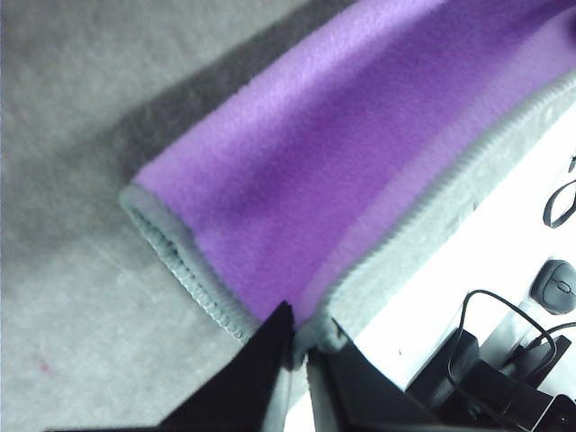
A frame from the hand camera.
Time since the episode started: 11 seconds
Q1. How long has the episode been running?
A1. It has been running for 11 seconds.

Q2. Measure the straight-line distance from the surface at (209, 90) to the light grey stitched edging seen at (193, 279). Use mm. Reply in plain English.
A2. That's roughly 69 mm.

Q3. quick q: the surface at (209, 90) farther from cam than the surface at (222, 341)? Return a boolean.
A3. False

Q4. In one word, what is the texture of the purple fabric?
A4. Fuzzy

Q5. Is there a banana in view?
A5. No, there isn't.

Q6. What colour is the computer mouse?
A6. The computer mouse is black.

Q7. From the camera, how far is the surface at (374, 22)? Use mm. Reply in plain English.
A7. 169 mm from the camera.

